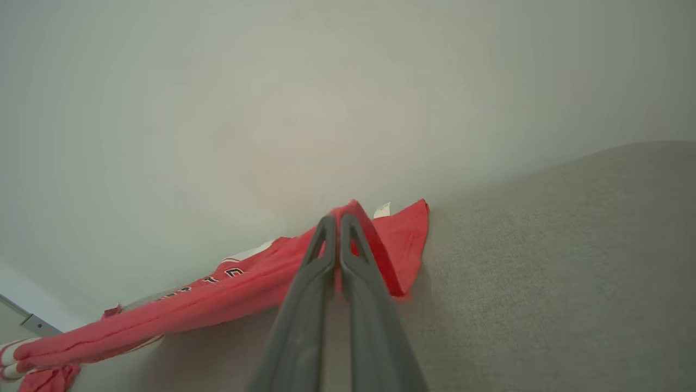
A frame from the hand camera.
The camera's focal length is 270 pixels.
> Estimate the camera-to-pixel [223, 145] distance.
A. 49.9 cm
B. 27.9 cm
A
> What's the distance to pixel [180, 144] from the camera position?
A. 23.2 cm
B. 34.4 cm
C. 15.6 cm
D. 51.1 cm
D
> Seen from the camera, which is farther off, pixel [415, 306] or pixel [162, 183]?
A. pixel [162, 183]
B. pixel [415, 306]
A
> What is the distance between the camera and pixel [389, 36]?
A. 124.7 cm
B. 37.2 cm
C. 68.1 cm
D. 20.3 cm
B
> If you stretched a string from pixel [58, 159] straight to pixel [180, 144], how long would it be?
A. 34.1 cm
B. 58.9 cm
A
